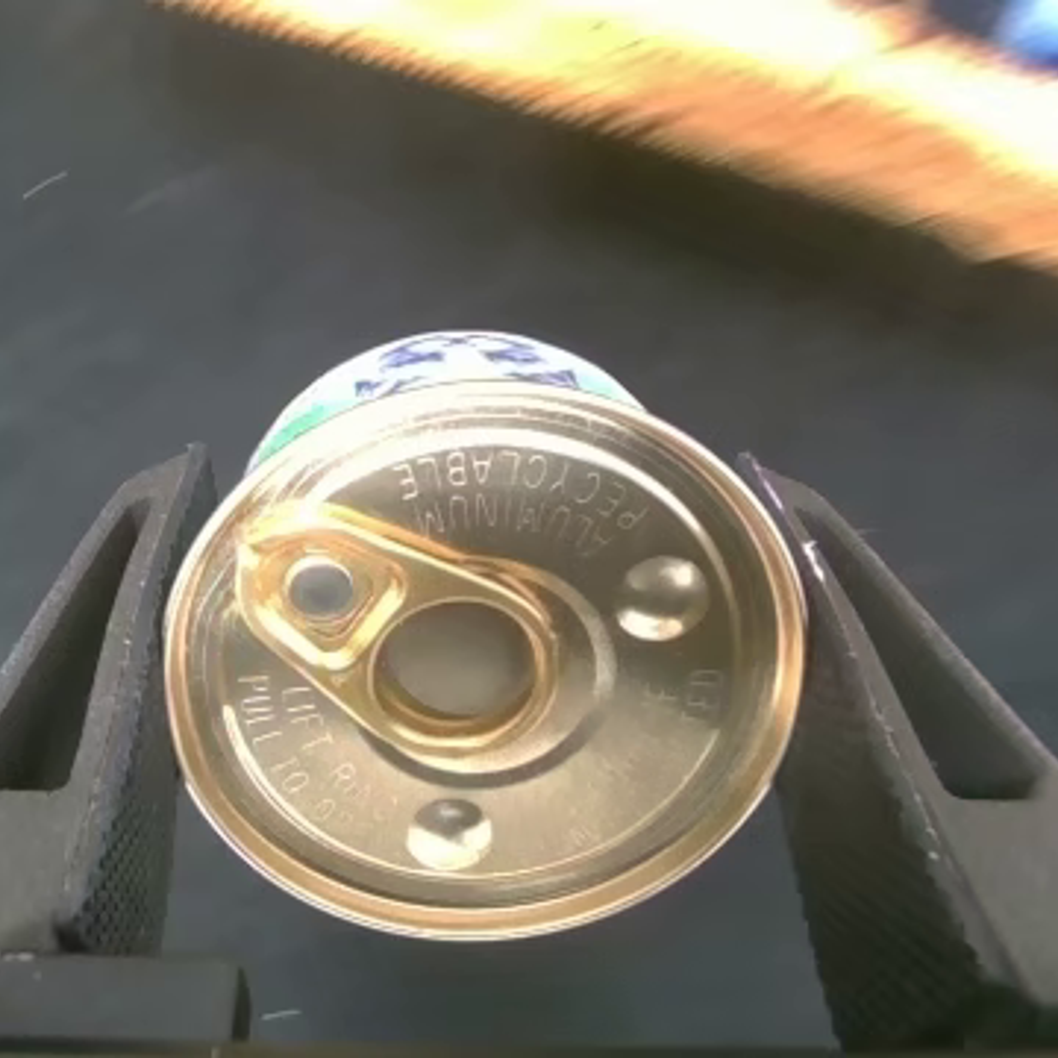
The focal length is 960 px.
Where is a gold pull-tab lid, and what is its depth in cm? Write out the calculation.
Location: (483, 683)
Edges: (166, 659), (800, 659)
Span in pixels = 800 - 166 = 634 px
True span ≈ 6.4 cm
Distance from the camera = focal length × true span / span in pixels = 960 × 6.4 / 634 = 9.7 cm
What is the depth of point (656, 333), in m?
0.205
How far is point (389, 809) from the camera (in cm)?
10.1
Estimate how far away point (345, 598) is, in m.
0.095
